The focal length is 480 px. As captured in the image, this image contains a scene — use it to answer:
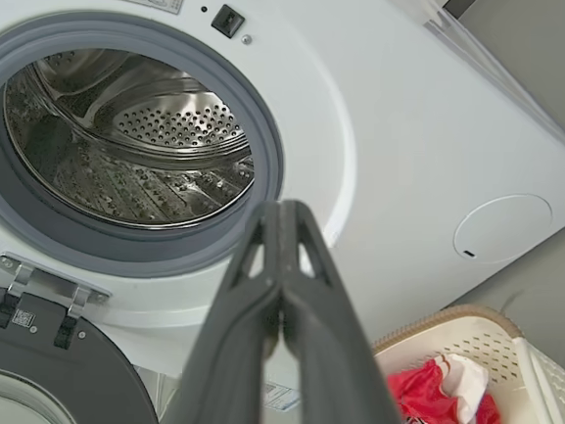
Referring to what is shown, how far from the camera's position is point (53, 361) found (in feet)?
1.87

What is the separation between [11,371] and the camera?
21.06 inches

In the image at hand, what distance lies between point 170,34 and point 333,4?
0.470ft

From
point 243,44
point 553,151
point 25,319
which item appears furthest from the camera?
point 25,319

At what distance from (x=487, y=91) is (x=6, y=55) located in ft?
1.43

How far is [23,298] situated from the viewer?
58.4 cm

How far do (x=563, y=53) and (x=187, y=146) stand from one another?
0.65 meters

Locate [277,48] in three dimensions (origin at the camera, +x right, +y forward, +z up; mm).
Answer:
(-5, 425, 147)

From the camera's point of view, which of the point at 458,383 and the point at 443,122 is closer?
the point at 443,122

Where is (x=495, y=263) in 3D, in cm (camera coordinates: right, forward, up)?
(26.6, 61.4, -6.4)

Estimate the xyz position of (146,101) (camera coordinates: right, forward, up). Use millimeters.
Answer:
(-247, 857, 200)

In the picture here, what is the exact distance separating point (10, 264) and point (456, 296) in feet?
1.88

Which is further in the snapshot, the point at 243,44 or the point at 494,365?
the point at 494,365

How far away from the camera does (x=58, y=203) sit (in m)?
0.61

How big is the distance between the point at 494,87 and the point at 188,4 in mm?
286

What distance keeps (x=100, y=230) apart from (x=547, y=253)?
57.7 centimetres

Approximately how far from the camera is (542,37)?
77.7 cm

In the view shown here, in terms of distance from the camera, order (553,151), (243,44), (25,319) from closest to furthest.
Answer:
(243,44)
(553,151)
(25,319)

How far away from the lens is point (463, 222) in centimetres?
55.7

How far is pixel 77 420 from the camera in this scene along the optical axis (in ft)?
1.84

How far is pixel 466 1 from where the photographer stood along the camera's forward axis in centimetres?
96.8

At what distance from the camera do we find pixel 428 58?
41.9 cm

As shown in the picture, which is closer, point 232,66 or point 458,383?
point 232,66
